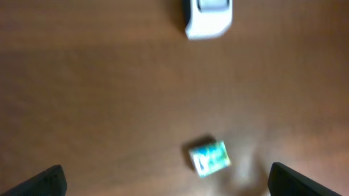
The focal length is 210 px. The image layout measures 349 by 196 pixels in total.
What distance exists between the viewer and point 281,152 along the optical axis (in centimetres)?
51.1

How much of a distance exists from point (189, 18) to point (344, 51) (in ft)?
1.631

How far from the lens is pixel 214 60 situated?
0.471 m

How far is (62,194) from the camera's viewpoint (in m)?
0.091

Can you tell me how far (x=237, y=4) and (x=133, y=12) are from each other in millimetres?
255

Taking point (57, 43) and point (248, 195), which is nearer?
point (57, 43)

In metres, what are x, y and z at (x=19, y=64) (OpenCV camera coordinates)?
(-0.270, -0.058, 0.350)

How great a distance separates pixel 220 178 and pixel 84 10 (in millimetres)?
445

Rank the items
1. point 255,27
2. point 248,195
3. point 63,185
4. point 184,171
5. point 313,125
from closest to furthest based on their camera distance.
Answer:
point 63,185 < point 184,171 < point 248,195 < point 255,27 < point 313,125

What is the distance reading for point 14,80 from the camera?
0.346m

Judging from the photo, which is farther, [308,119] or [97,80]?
[308,119]

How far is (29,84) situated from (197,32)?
1.119ft

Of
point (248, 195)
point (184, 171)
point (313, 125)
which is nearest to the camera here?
point (184, 171)

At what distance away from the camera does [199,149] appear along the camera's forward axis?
16.42 inches

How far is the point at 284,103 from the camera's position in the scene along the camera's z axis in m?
0.524

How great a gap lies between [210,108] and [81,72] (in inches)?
10.71

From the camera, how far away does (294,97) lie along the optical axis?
53.5 cm

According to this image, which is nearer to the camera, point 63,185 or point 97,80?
point 63,185

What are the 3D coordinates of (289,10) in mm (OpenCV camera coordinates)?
(302, -228, 552)

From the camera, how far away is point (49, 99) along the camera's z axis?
0.360 meters

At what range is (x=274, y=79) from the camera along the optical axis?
0.521 meters

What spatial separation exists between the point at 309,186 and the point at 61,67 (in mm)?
401

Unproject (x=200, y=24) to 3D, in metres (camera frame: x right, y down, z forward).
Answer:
(0.051, -0.148, 0.420)
